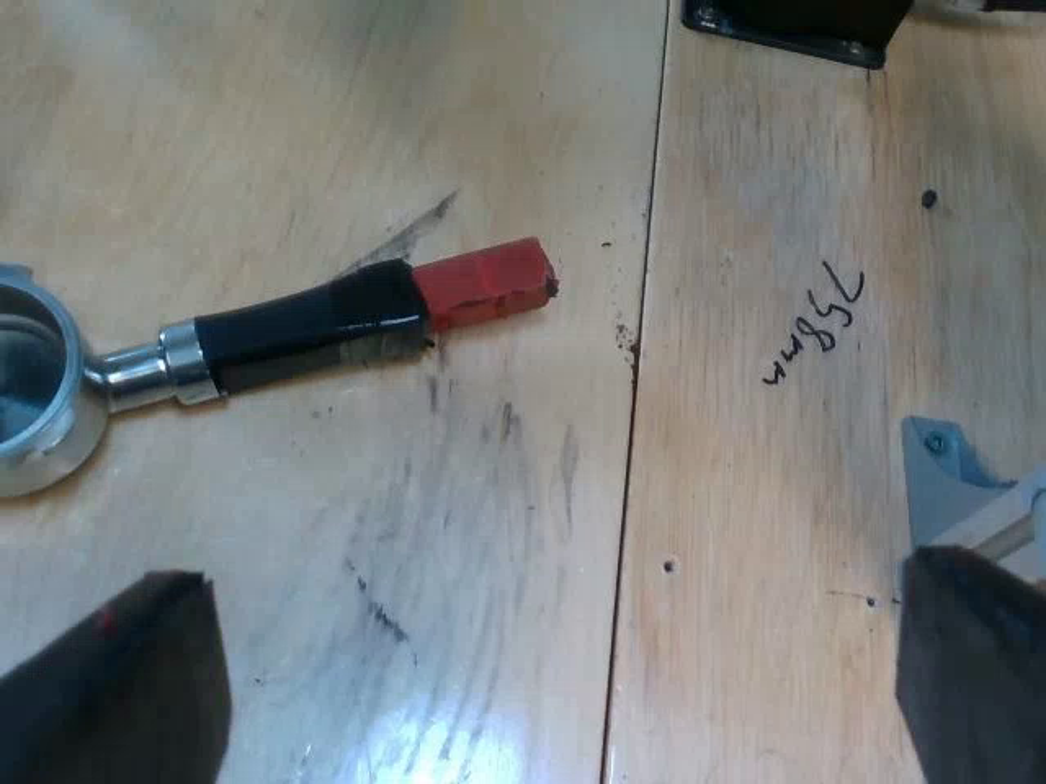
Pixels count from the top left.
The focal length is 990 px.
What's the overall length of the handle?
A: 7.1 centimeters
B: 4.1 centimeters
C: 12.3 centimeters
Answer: A
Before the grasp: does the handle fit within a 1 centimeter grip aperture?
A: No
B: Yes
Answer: A
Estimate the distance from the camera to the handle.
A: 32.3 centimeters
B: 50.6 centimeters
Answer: A
